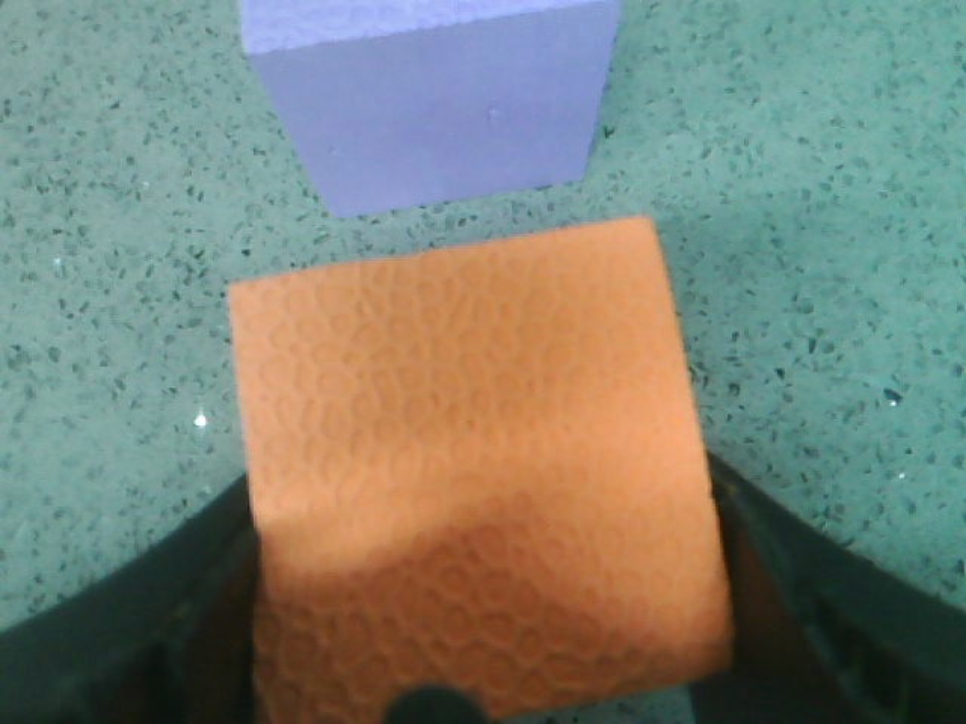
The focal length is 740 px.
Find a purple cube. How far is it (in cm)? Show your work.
Location: (411, 101)
Edges: (275, 107), (596, 107)
Apparent span = 596 - 275 = 321 px
True span: about 6.1 cm
Depth = focal length * true span / apparent span = 740 * 6.1 / 321 = 14.1 cm
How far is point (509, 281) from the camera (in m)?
0.099
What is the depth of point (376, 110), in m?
0.134
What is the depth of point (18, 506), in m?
0.156
